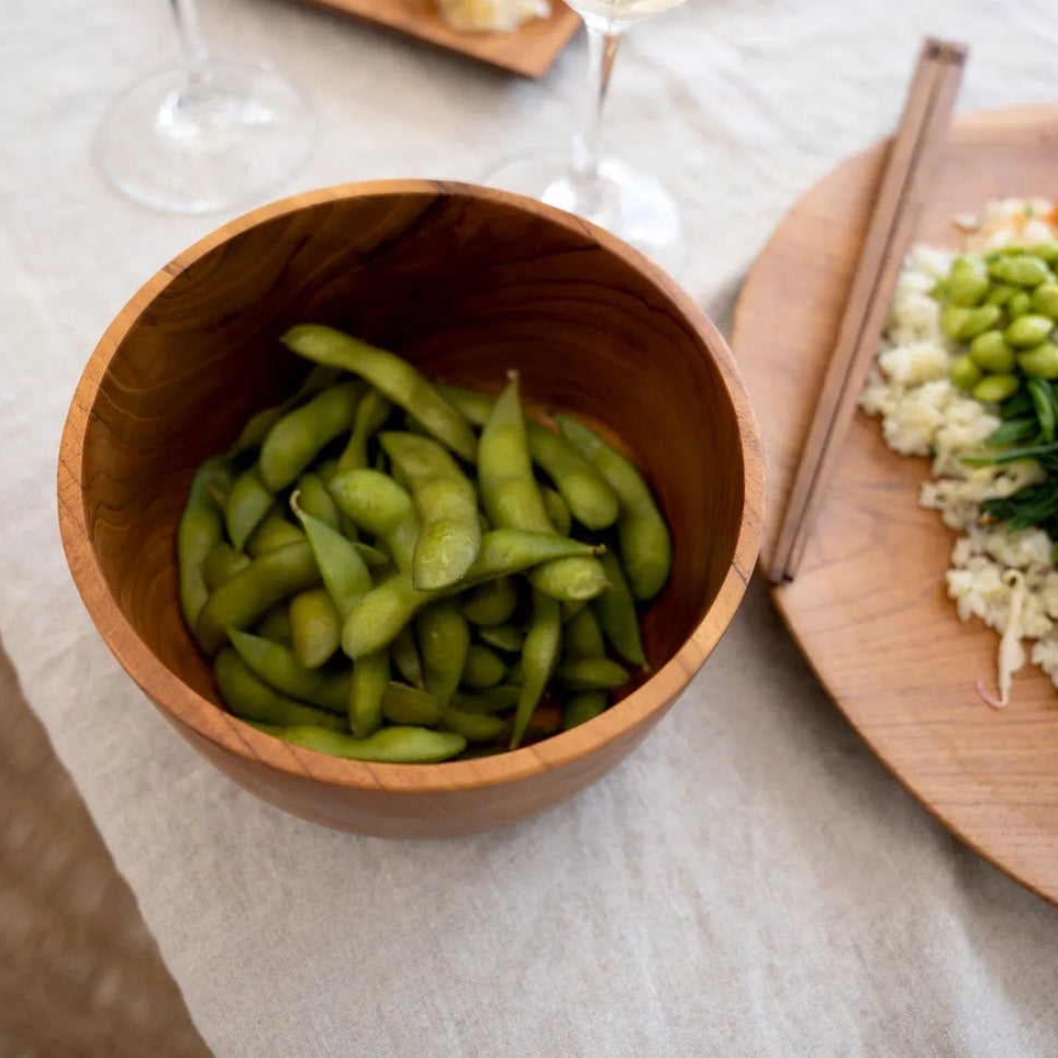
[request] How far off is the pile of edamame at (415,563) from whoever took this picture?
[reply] 31.8 centimetres
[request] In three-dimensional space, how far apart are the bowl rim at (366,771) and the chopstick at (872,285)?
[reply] 24.2 centimetres
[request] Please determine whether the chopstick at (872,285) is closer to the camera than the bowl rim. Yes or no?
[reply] No
